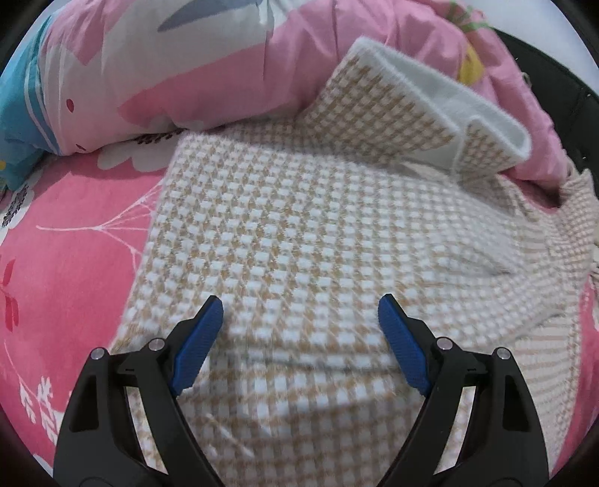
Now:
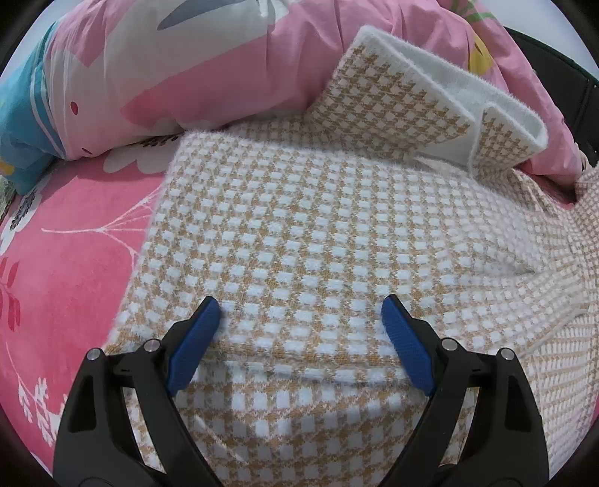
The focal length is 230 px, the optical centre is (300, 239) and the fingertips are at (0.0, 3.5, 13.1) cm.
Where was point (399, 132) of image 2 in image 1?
[386, 139]
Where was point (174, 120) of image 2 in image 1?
[170, 119]
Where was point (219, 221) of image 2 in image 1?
[218, 222]
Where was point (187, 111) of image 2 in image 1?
[183, 111]
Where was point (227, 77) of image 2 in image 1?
[225, 81]
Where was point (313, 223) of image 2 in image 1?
[305, 226]
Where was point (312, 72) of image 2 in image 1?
[306, 78]
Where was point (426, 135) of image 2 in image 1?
[412, 143]
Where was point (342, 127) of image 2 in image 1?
[332, 132]
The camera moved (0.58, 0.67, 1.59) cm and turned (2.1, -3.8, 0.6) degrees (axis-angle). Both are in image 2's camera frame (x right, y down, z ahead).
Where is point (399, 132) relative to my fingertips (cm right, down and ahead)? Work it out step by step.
Same point in image 1: (386, 139)
Lens distortion: too large to triangulate
Depth ≈ 17.7 cm
Right of the camera ≈ 8.9 cm
Down from the camera ≈ -9.6 cm
Offset = (right, down, depth) - fingertips = (8.9, -9.6, 17.7) - (0.0, 3.5, 13.1) = (8.9, -13.1, 4.6) cm
Between the fingers? no
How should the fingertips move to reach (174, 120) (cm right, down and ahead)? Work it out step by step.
Same point in image 1: (170, 119)
Lens distortion: too large to triangulate
Depth ≈ 21.6 cm
Right of the camera ≈ -14.9 cm
Down from the camera ≈ -14.0 cm
Offset = (right, down, depth) - fingertips = (-14.9, -14.0, 21.6) - (0.0, 3.5, 13.1) = (-14.9, -17.5, 8.5) cm
Between the fingers? no
